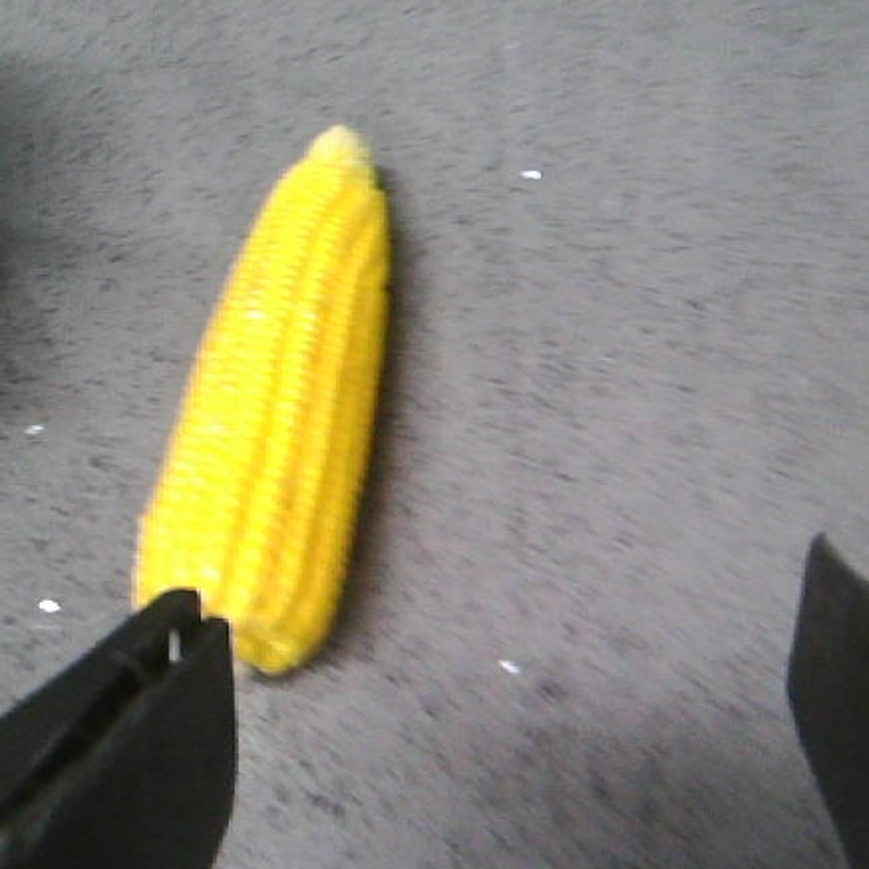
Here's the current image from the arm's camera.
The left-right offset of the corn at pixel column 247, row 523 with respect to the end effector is 6.1 centimeters left.
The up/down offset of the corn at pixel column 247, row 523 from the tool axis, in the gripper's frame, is 4.2 centimeters down.
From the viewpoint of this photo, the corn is 23.3 centimeters away.
